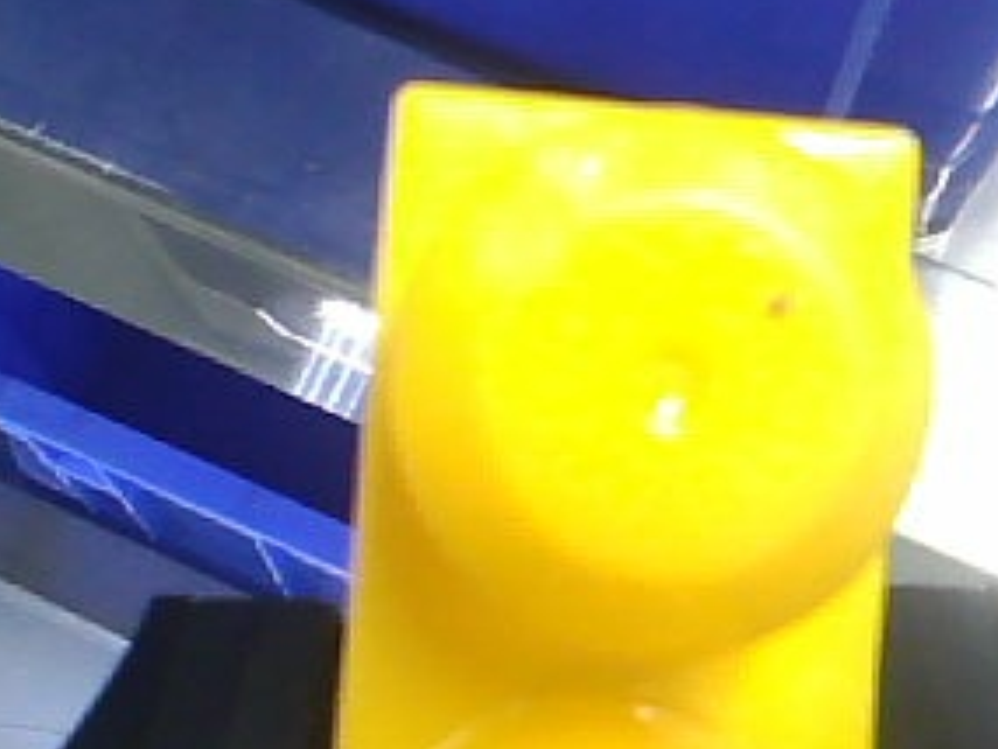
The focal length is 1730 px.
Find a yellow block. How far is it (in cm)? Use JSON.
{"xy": [642, 400], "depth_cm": 8.4}
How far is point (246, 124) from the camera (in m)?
0.25
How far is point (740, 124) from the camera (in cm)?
9.7
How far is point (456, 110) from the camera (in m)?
0.10
